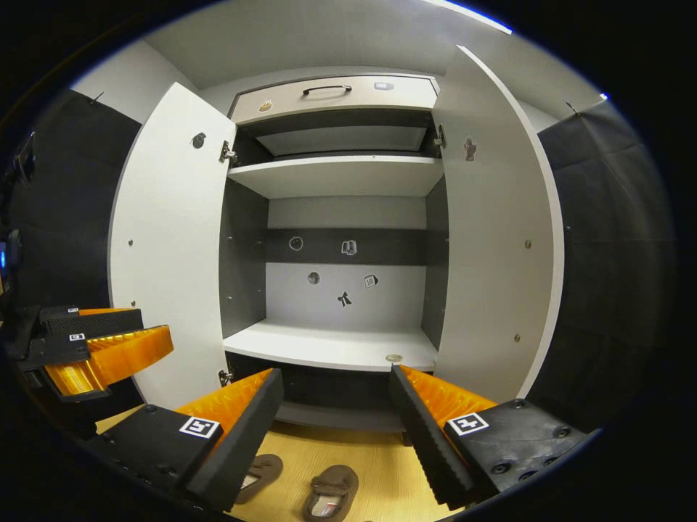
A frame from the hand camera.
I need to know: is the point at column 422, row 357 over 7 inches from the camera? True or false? true
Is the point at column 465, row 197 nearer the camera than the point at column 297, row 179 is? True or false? true
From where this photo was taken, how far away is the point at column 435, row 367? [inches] 15.4 inches
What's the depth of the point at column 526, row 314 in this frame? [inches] 6.7 inches
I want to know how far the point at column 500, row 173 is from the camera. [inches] 8.3 inches
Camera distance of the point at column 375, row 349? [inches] 19.5 inches
